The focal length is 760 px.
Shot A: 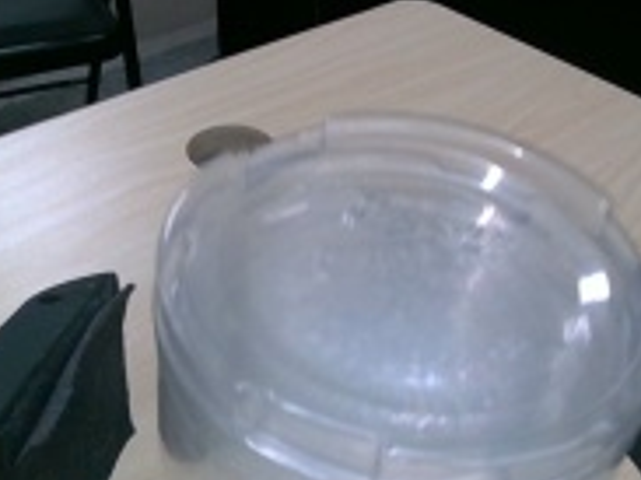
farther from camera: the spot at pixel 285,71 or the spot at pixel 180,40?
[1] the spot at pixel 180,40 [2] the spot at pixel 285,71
1
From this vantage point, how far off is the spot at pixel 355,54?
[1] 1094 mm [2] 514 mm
2
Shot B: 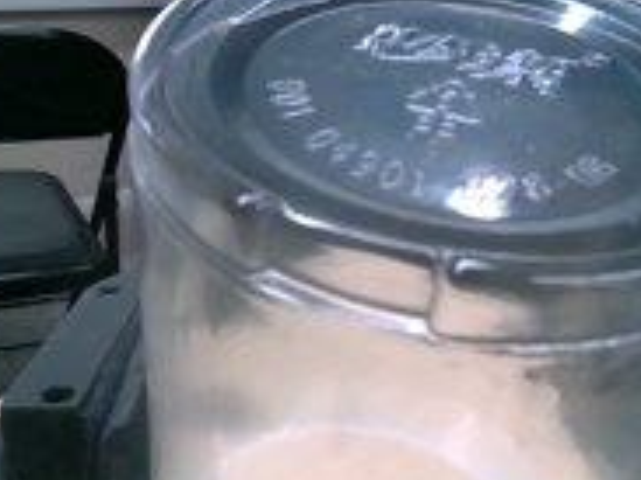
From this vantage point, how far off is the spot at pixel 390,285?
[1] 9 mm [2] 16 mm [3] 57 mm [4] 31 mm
3
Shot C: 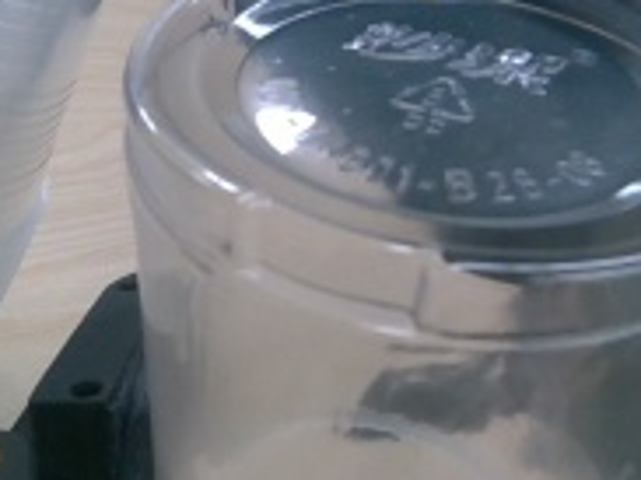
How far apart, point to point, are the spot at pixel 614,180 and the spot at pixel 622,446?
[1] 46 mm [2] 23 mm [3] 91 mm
2
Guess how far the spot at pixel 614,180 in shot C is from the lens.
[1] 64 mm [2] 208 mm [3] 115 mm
1
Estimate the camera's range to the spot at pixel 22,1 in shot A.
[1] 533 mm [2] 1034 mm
2
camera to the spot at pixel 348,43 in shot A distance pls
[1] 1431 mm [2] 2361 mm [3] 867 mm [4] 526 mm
4
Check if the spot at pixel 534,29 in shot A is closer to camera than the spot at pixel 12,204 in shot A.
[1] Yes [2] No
2
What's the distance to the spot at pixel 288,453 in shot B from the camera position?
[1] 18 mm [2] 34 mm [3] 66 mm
3
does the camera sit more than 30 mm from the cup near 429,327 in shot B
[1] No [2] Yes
2
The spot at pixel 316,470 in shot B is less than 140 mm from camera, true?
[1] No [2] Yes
2
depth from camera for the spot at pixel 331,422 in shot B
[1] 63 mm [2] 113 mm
1
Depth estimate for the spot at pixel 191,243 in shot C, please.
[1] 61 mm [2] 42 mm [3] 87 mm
1
